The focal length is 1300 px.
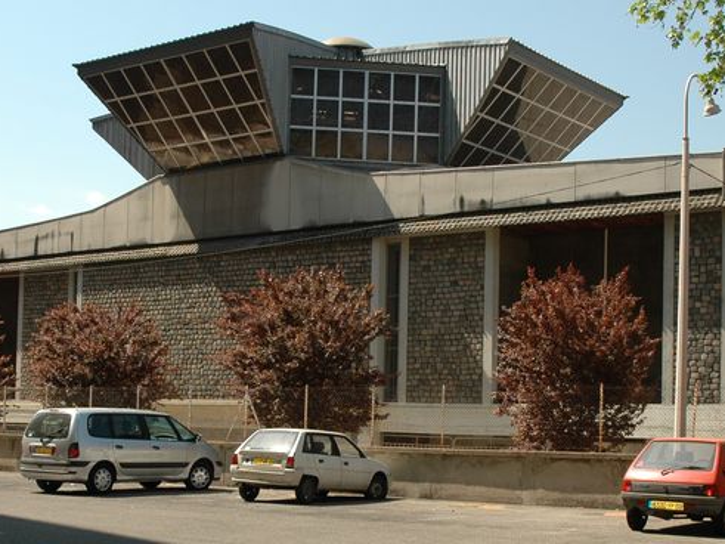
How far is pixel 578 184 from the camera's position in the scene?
116 ft

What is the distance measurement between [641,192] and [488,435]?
26.2ft

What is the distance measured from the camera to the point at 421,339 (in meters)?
38.4

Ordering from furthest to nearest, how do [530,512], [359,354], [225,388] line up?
1. [225,388]
2. [359,354]
3. [530,512]

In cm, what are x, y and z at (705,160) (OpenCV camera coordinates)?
(869, -283, 3277)

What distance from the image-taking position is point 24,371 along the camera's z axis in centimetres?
5104

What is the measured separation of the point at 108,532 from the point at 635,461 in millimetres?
7744

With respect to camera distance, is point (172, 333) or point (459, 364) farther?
point (172, 333)

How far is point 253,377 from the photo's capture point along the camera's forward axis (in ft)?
108

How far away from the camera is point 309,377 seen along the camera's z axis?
32.7 metres

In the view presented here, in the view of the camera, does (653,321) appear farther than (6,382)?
No

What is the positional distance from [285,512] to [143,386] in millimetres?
15370

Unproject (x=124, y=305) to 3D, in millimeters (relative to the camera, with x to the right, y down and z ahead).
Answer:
(-8508, 1190, 47068)

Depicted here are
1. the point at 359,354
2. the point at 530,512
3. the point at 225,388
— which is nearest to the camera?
the point at 530,512

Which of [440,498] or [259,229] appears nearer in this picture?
[440,498]

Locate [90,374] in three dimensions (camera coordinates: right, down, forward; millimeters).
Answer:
(-7803, 2950, 37813)

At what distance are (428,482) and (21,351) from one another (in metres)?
29.5

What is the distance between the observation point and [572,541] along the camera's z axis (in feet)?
54.4

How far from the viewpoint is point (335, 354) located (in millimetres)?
32866

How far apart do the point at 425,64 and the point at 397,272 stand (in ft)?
36.5

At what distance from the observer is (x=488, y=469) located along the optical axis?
2483 cm

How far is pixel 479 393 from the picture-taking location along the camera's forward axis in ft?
121

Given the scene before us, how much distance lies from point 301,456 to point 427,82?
25865 millimetres
